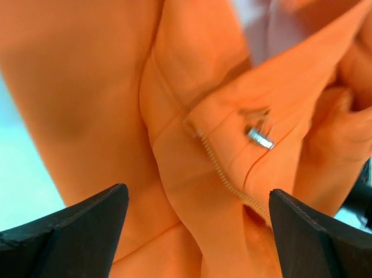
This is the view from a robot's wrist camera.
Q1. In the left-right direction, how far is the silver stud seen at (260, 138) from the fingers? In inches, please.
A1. Right by 1.7 inches.

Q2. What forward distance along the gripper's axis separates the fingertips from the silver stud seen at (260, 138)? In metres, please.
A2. 0.050 metres.

